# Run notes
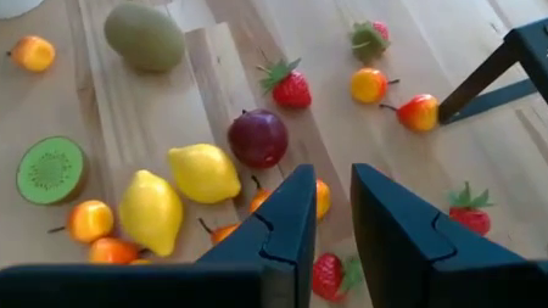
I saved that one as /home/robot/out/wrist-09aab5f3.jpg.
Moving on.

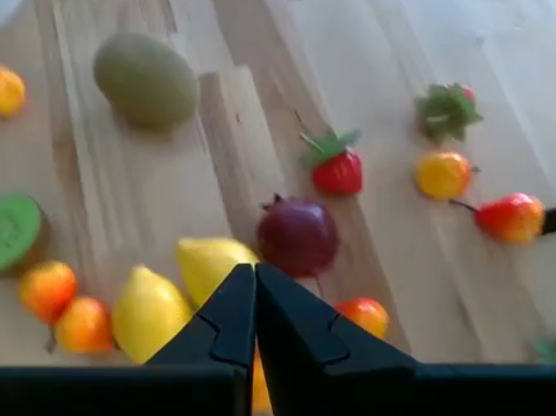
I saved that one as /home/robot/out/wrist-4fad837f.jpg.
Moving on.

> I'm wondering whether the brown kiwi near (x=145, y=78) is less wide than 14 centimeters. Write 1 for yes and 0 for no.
1
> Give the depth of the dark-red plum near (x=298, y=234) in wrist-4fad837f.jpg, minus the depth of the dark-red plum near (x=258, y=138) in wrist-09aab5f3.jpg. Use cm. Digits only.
-7.6
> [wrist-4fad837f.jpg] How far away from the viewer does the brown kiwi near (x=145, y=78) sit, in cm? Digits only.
24.7
